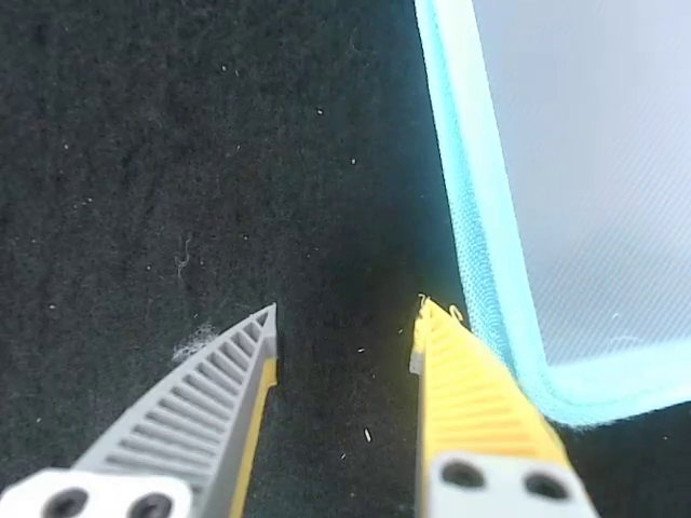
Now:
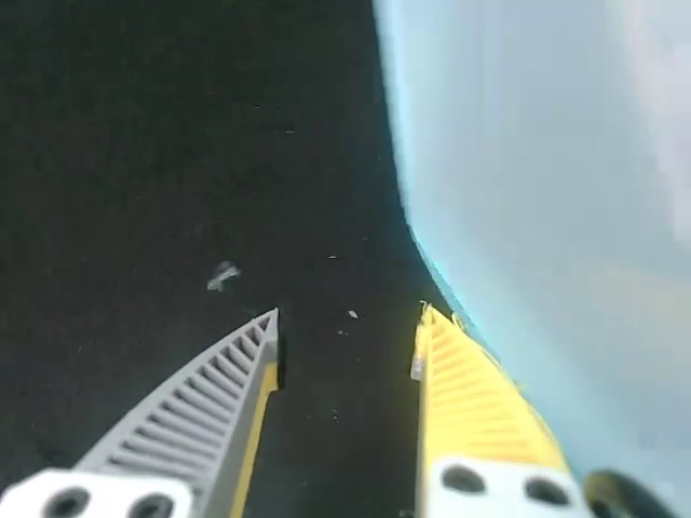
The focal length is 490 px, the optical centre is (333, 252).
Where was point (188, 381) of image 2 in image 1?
on the gripper
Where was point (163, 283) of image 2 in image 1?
[91, 319]
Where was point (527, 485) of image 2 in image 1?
on the gripper
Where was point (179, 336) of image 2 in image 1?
[97, 402]
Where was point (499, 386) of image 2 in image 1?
on the gripper
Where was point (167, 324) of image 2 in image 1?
[83, 381]
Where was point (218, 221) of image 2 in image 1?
[197, 248]
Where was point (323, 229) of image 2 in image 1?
[346, 295]
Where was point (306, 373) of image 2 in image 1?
[270, 495]
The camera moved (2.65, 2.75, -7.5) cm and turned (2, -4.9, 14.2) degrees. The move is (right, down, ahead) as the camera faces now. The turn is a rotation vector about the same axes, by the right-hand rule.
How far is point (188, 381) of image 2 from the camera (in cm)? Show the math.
Same point in image 1: it moves with the camera, so can't triangulate
Depth by eye ≈ 10.2 cm
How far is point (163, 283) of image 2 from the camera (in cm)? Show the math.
Same point in image 1: (91, 319)
Lens distortion: small
Corrected for the turn = (91, 319) rotated by (-2, 4.9, -14.2) degrees = (164, 384)
Shift in y = 384 - 283 = 101 px
Pixels from centre = 384 - 252 = 132 px
Depth = (focal length * move down - pixels from centre * move ahead) / shift = (490 * 2.75 - 132 * (-7.5)) / 101 = (1347.5 - (-990)) / 101 = 2337.5 / 101 = 23.1 cm
